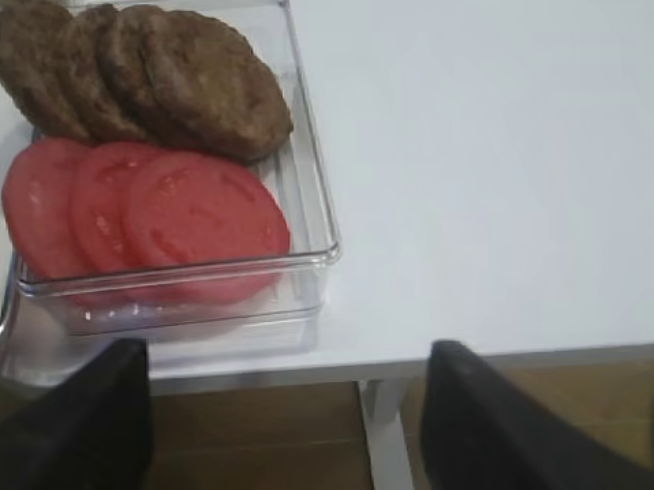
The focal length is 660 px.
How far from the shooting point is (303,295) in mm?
313

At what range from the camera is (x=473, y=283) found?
1.061 ft

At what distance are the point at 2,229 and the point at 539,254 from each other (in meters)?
0.27

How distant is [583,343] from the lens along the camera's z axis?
0.31 meters

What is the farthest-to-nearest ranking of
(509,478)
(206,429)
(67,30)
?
(206,429)
(67,30)
(509,478)

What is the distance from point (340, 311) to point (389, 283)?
0.03 m

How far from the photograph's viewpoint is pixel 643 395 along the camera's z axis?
1.11 metres

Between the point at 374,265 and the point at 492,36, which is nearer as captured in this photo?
the point at 374,265

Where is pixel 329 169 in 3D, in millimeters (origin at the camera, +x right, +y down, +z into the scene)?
(1, -41, 363)

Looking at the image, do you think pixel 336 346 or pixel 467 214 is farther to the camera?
pixel 467 214

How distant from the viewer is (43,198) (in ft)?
0.89

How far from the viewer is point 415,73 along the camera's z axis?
1.358 feet

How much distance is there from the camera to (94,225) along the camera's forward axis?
274mm

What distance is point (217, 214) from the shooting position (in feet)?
1.01

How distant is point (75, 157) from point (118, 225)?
4.6 centimetres

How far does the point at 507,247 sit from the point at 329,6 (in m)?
0.22

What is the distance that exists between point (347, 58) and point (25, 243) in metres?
0.24

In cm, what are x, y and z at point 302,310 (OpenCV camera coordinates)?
(-1.1, 3.0, 30.9)

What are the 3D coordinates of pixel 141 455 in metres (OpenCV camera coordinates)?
(-0.033, 0.037, 0.116)

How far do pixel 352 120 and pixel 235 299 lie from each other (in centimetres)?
14.6

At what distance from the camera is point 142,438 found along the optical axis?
0.12 metres

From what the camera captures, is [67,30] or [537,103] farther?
[537,103]

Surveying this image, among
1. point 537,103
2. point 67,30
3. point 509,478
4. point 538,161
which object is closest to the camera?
point 509,478
